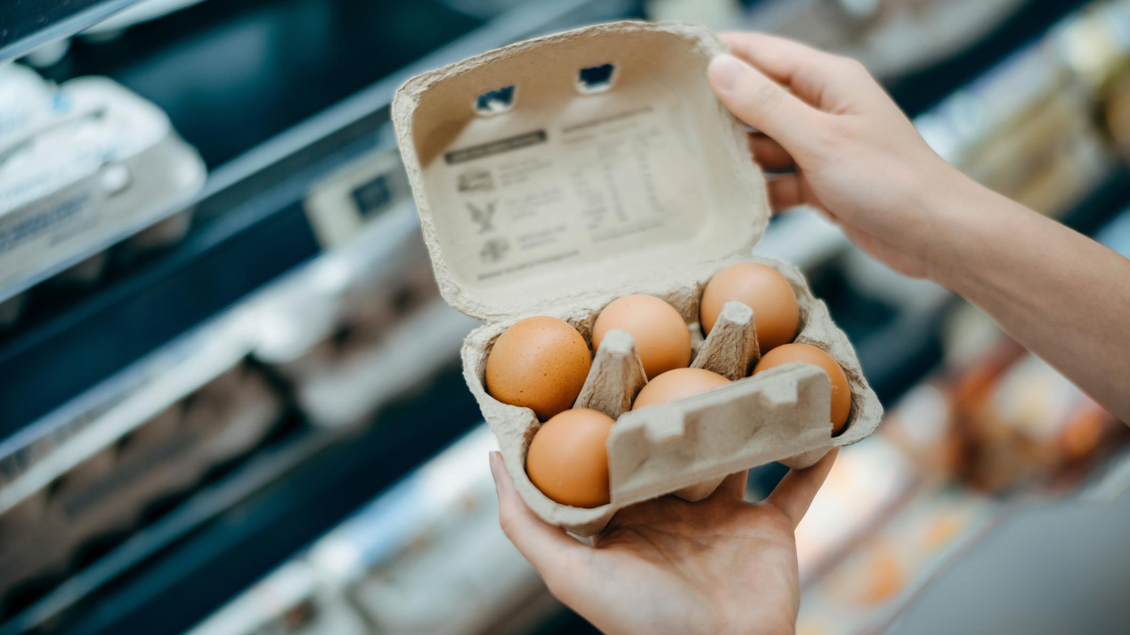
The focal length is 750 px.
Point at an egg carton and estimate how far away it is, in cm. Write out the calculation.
Position in the image: (604, 229)
Edges: (492, 53), (749, 464)
Span in pixels = √((749 - 492)² + (464 - 53)²) = 485 px
Real span ≈ 21.2 cm
Distance from the camera = focal length · real span / span in pixels = 750 · 21.2 / 485 = 32.8 cm
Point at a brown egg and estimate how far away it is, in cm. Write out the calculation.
Position in the image: (538, 365)
Edges: (487, 384), (587, 347)
Span in pixels = √((587 - 487)² + (384 - 347)²) = 107 px
Real span ≈ 4.0 cm
Distance from the camera = focal length · real span / span in pixels = 750 · 4.0 / 107 = 28.0 cm
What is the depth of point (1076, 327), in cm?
30.6
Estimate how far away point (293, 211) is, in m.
0.346
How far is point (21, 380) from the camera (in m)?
0.317
